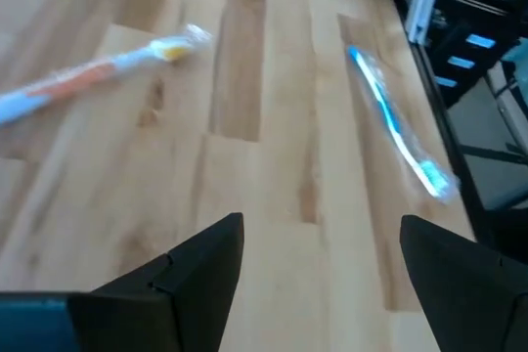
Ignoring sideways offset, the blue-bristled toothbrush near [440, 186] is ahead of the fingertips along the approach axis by 146 millimetres.
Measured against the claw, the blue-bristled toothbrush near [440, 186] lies right.
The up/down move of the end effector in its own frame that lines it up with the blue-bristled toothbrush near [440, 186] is 39 millimetres down.
